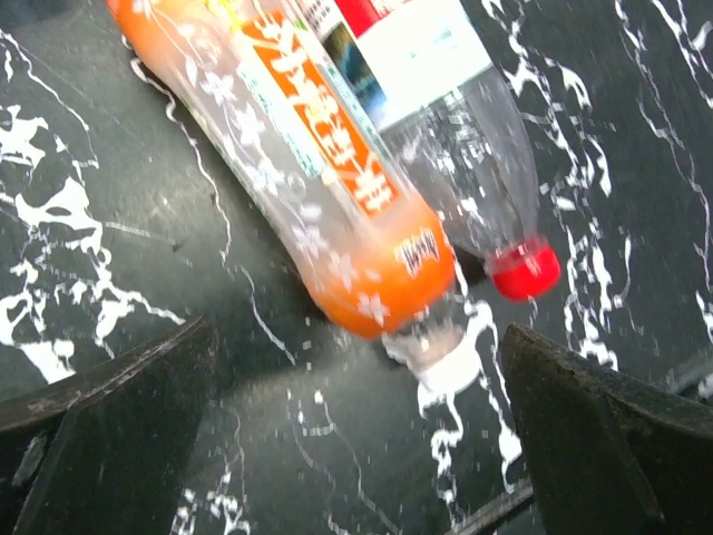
distance camera to the orange bottle seen at <322, 190> = 7.1 inches
left or right the orange bottle seen at <322, 190> = Left
